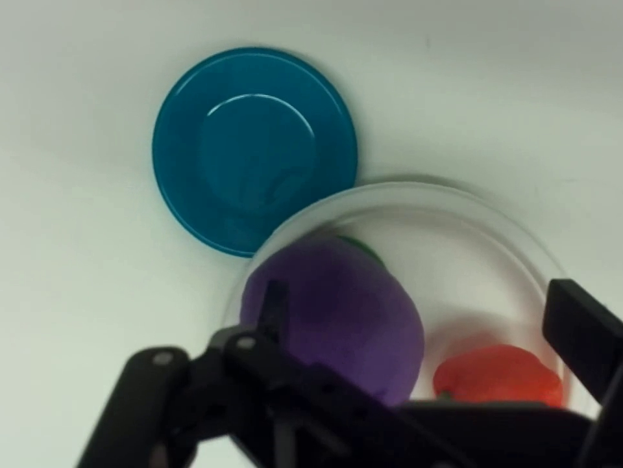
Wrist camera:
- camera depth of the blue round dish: 9.2in
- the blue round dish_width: 3.9in
